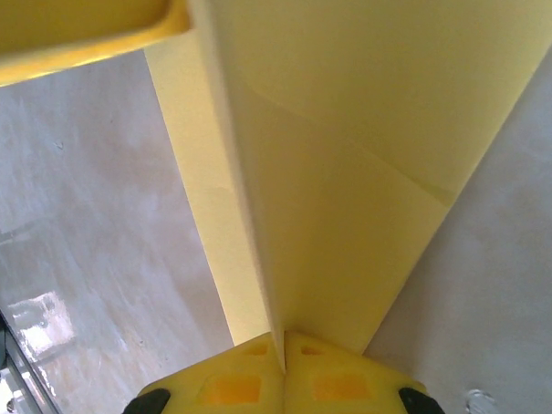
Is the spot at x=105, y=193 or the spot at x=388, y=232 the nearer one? spot at x=388, y=232
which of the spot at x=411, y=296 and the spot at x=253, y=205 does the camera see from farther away spot at x=253, y=205
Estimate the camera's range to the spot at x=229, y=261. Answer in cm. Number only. 10.1
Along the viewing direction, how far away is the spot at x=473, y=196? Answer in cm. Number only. 6.1
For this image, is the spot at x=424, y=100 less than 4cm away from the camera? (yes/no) No.
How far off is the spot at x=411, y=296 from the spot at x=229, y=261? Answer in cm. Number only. 5.0
